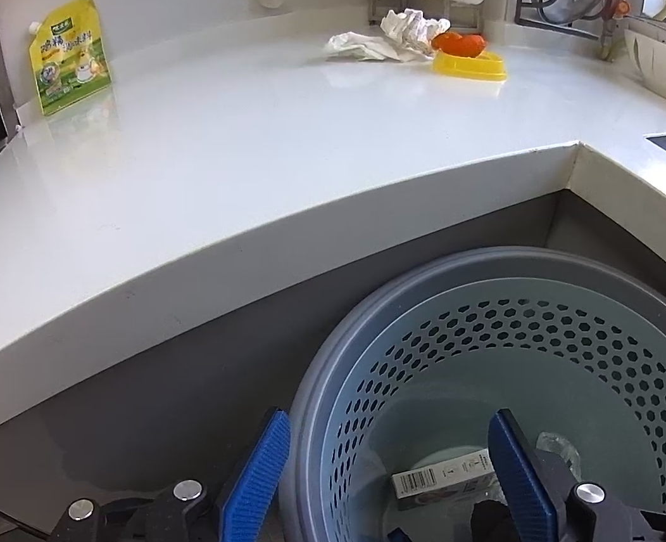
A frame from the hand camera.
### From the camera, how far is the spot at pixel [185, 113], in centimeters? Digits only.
27.5

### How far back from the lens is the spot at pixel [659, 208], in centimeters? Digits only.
16.5

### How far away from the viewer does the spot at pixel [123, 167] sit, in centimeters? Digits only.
21.3

